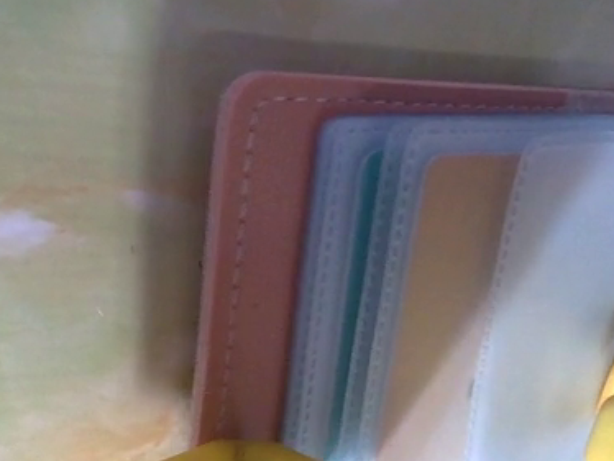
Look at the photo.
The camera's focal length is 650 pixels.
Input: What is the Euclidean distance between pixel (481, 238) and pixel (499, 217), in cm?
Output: Approximately 0.4 centimeters
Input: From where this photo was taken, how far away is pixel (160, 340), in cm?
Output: Approximately 8.7 centimeters
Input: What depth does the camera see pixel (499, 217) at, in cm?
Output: Approximately 9.7 centimeters
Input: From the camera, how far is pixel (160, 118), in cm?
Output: Approximately 7.7 centimeters
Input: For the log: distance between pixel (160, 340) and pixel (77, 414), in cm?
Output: Approximately 1.5 centimeters
